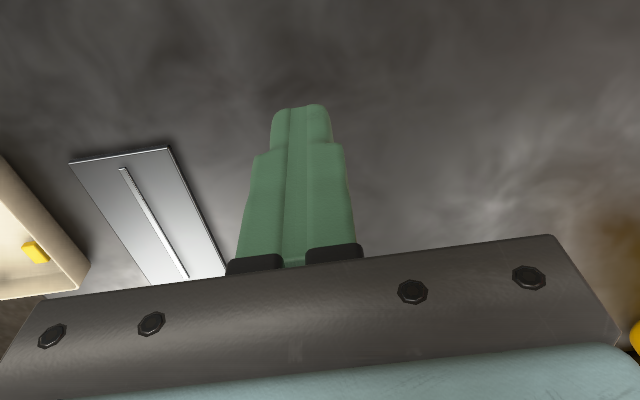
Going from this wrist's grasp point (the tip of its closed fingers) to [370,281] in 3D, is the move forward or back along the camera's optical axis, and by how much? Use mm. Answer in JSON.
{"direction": "back", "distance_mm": 87}

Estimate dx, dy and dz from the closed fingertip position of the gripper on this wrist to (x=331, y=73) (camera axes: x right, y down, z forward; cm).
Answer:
(1.3, -6.0, 10.6)

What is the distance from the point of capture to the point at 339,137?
0.947 feet

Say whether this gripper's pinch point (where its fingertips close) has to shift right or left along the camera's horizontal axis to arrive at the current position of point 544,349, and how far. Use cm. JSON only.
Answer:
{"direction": "right", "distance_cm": 3.5}

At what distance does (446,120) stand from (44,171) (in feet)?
1.006

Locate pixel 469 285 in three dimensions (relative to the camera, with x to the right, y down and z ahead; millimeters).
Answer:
(23, 13, 61)

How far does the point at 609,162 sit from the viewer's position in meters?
0.309

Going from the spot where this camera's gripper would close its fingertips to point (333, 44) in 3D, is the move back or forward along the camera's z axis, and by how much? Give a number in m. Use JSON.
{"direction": "forward", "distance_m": 0.094}

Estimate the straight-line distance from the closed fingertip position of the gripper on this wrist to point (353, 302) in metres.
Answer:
0.099

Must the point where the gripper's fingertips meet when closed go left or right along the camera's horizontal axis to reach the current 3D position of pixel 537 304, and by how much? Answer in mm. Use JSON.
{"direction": "right", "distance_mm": 37}

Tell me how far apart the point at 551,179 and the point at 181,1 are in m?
0.301

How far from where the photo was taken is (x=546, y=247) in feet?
0.209

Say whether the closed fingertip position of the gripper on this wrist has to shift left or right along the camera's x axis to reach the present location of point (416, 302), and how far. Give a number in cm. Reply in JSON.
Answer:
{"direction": "right", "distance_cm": 2.0}

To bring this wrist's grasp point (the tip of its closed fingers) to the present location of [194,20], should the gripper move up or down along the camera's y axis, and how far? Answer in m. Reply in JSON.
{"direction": "up", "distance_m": 0.084}

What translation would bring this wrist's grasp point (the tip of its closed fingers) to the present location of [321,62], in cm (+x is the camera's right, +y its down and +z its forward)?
(0.6, -6.5, 10.1)

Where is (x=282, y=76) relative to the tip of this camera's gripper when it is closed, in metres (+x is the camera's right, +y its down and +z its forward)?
(-0.019, -0.058, 0.107)

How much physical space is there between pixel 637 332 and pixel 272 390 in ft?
1.810

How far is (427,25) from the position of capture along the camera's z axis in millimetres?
240

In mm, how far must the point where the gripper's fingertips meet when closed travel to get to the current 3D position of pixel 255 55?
125

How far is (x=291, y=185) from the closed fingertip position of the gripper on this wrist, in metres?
0.050
